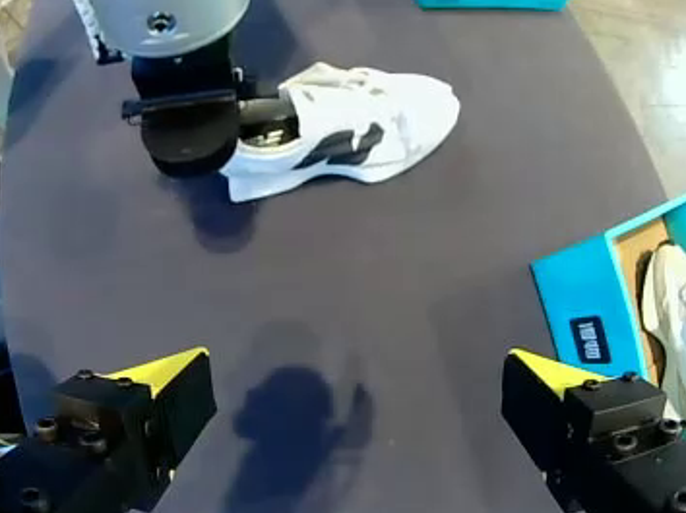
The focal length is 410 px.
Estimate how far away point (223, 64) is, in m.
0.245
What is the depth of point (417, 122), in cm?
43.5
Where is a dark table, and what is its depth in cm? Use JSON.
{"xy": [353, 295], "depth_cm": 42.6}
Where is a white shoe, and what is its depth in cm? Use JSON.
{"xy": [338, 128], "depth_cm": 38.5}
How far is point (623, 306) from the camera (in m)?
0.325
